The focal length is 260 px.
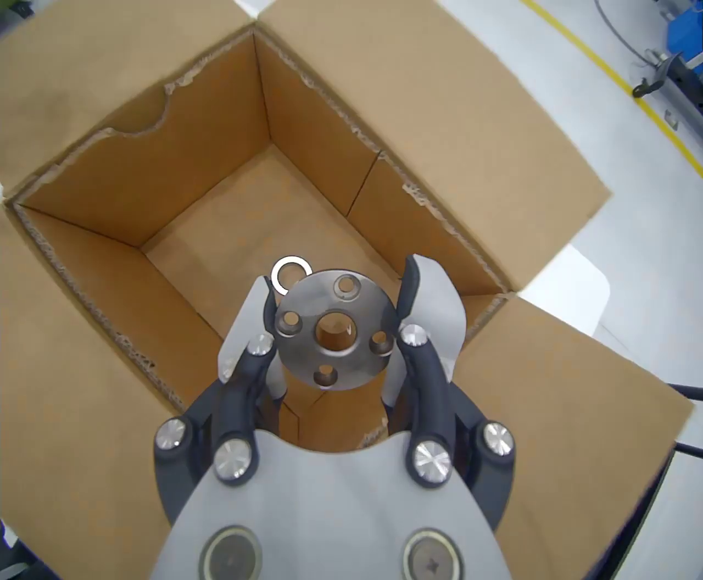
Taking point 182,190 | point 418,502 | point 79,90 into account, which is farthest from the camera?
point 182,190

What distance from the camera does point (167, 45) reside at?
18.4 centimetres

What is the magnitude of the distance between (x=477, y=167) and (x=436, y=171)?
32 millimetres

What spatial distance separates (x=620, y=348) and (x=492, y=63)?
1.501m

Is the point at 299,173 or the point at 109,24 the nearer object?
the point at 109,24

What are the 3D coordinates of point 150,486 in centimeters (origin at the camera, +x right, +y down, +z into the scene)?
(-11.4, 12.4, 15.0)

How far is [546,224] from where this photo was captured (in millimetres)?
194

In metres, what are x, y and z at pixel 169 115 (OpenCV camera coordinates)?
(-0.139, -0.136, 0.206)

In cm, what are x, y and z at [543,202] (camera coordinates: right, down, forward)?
(15.8, -6.2, 19.4)

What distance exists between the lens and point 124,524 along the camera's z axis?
14.3 centimetres

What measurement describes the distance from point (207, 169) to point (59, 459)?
0.279 m

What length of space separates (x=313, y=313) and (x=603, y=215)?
1.673 m

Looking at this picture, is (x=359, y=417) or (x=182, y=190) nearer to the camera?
(x=359, y=417)

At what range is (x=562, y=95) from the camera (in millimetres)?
1232

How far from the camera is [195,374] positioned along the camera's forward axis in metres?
0.207

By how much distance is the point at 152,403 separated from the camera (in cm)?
15.8

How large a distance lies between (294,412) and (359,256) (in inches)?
8.13

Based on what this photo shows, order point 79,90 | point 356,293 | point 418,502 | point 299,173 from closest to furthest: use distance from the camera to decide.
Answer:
point 418,502 < point 356,293 < point 79,90 < point 299,173

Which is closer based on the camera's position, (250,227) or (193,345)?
(193,345)

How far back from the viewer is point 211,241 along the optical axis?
1.051ft

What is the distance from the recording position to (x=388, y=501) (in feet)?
0.169

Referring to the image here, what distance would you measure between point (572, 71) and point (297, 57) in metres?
1.958

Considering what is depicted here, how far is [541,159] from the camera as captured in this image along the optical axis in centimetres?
19.4
